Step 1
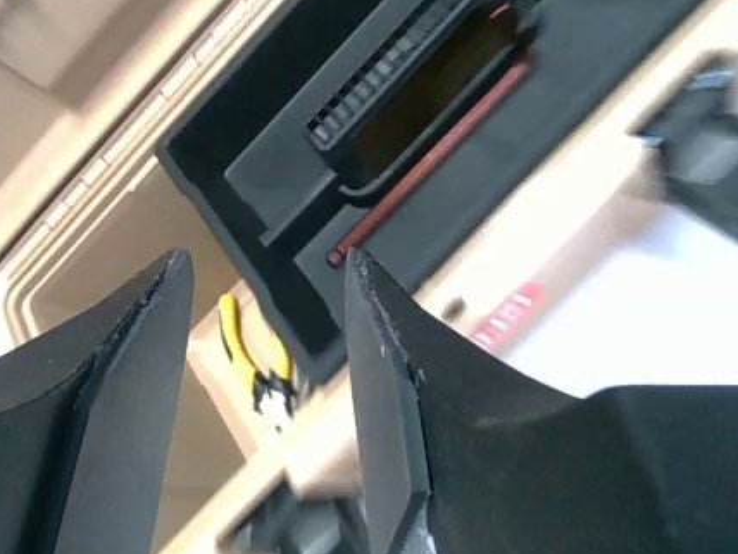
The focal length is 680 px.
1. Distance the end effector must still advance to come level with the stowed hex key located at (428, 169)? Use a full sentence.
The forward distance from the fingertips along the approach axis to the stowed hex key located at (428, 169) is 15.8 centimeters.
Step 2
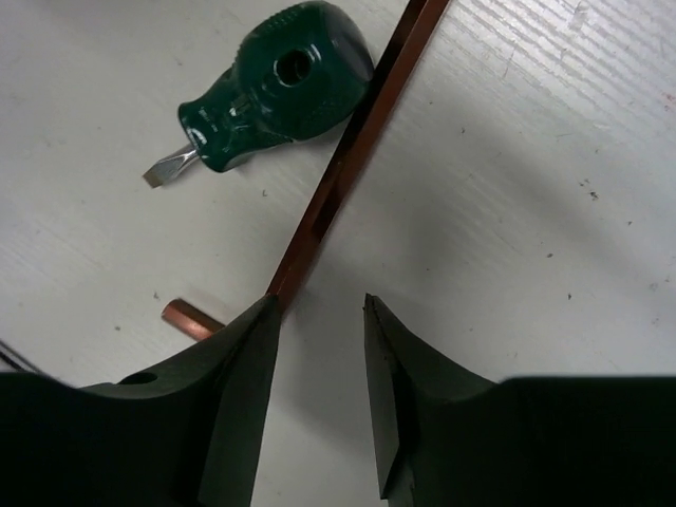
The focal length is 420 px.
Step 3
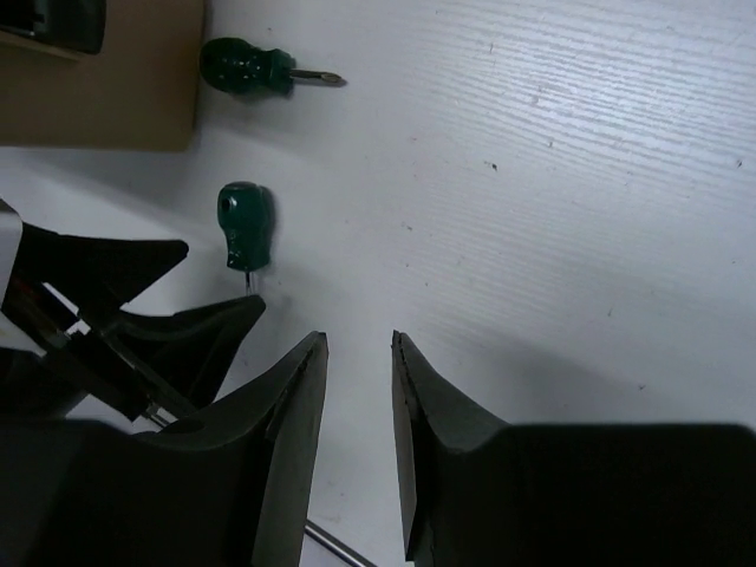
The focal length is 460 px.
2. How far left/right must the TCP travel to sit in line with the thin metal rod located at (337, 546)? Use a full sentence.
The arm's lateral step to align the jaws with the thin metal rod located at (337, 546) is 2.6 centimeters to the left.
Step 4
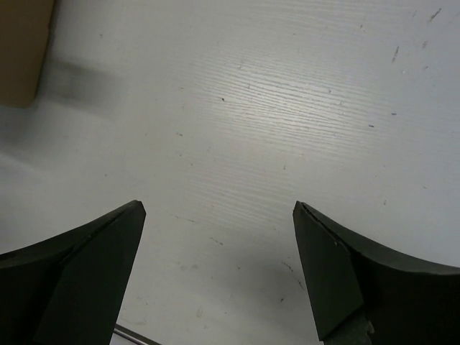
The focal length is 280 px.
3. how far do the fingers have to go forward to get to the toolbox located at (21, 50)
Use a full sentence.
The fingertips would come level with the toolbox located at (21, 50) after a forward move of 23.5 centimeters.
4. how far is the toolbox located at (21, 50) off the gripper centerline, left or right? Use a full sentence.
To line the gripper up with the toolbox located at (21, 50), it needs to move 23.8 centimeters to the left.
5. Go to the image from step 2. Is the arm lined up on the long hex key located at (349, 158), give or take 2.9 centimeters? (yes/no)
no
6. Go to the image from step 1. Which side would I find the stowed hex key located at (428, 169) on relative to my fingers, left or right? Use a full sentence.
The stowed hex key located at (428, 169) lies to the gripper's right.
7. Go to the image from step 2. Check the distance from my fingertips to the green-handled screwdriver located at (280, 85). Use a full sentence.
The green-handled screwdriver located at (280, 85) is located 7.5 centimeters from the end effector's fingertips.
